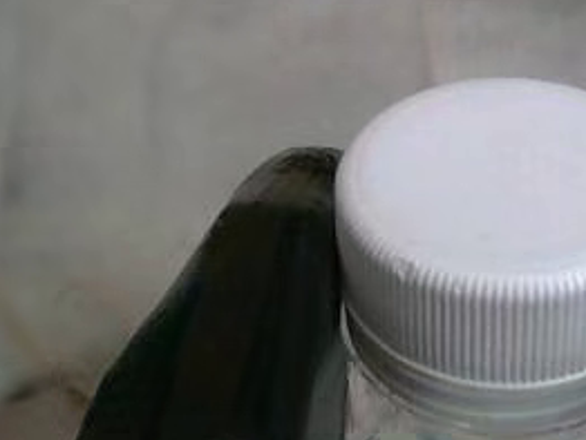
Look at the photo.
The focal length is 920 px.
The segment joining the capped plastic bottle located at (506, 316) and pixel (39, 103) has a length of 834mm.
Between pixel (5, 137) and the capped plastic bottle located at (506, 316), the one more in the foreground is the capped plastic bottle located at (506, 316).
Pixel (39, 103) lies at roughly 854mm from the camera.
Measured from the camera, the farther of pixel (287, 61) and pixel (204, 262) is pixel (287, 61).
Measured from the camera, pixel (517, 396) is 69mm away.
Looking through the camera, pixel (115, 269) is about 834mm away.
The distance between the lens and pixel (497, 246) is 66mm.
